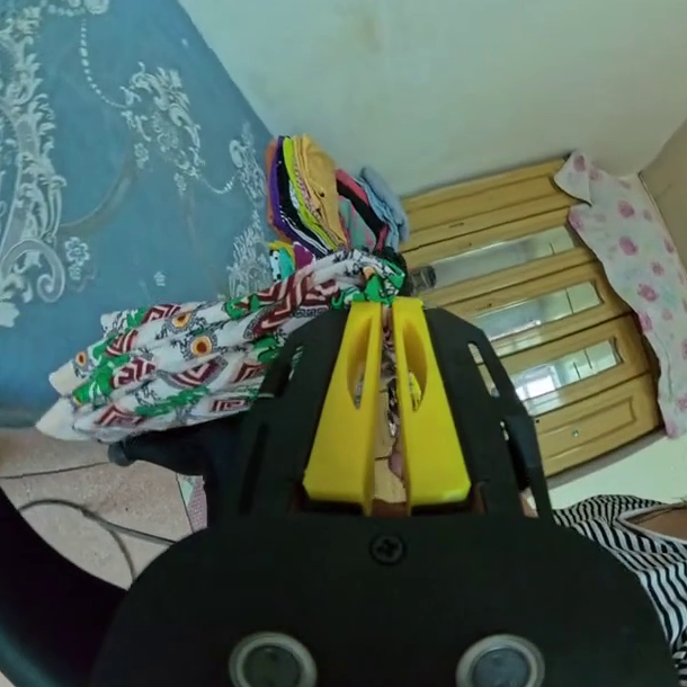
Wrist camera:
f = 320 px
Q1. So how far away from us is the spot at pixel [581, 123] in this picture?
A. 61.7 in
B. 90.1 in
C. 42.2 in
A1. A.

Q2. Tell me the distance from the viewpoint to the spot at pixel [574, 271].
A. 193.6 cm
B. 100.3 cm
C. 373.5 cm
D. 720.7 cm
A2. A.

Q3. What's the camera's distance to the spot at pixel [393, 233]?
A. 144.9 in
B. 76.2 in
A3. B.

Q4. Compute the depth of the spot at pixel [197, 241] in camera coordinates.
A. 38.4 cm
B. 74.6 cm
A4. B.

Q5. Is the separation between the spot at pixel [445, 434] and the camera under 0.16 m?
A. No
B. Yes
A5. B.

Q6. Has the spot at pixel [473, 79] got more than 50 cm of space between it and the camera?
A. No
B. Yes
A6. B.

